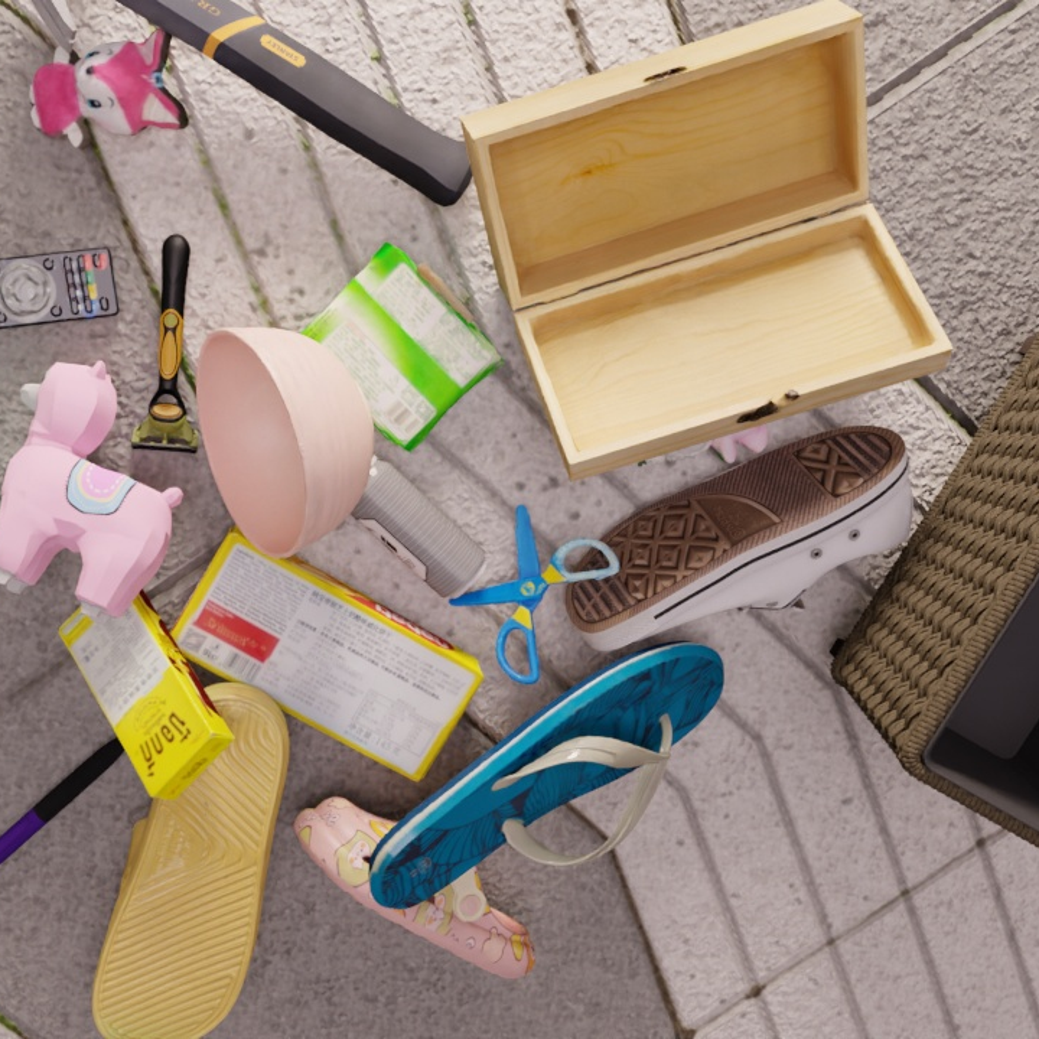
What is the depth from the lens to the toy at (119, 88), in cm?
84.1
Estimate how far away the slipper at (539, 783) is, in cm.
86.6
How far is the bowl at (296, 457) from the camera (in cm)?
84.4
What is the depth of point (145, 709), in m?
0.854
